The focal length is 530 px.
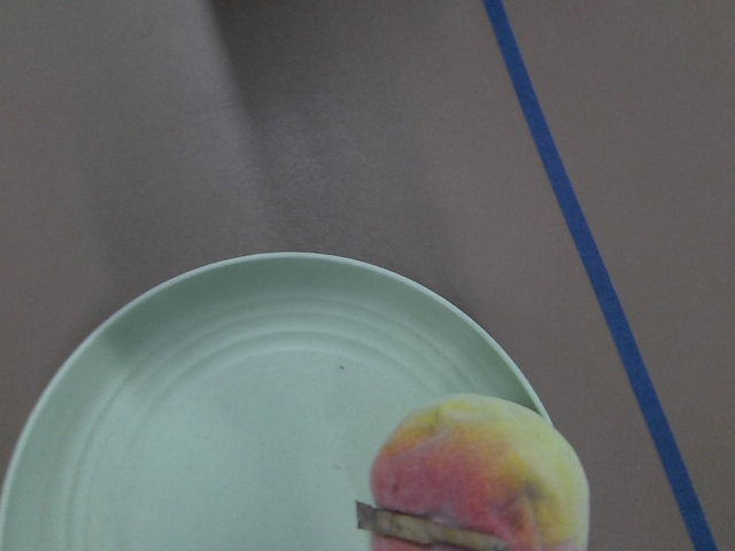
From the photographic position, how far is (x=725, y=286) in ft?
0.852

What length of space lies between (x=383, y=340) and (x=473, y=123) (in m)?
0.123

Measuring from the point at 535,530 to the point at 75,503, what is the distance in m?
0.183

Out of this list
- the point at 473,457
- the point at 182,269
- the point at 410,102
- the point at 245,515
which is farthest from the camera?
the point at 410,102

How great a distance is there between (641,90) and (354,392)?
0.218 metres

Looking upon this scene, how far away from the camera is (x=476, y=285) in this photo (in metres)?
0.257

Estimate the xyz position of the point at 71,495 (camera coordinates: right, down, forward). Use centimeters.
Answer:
(-12.3, 9.2, 22.0)

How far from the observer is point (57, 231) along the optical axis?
258 mm

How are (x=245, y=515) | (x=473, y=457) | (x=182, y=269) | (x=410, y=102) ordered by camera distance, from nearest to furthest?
(x=473, y=457), (x=245, y=515), (x=182, y=269), (x=410, y=102)

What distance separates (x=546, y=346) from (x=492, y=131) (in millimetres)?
112

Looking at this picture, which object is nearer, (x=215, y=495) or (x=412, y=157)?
(x=215, y=495)

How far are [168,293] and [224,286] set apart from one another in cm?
2.3

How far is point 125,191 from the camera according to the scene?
10.34 inches

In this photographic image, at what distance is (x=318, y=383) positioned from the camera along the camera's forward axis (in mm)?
241

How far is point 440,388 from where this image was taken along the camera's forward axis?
237 mm

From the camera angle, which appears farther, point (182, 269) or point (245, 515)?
point (182, 269)

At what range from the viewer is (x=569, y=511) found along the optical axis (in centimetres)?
16.6

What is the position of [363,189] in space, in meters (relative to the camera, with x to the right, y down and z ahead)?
(-0.002, -0.042, 0.266)

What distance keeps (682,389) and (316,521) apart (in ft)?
0.589

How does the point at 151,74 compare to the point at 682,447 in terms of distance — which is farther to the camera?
the point at 151,74

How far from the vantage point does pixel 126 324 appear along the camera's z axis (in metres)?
0.222

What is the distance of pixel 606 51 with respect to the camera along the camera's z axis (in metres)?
0.285

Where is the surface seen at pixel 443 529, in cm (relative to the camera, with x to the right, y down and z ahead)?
(2.4, 8.1, 16.7)
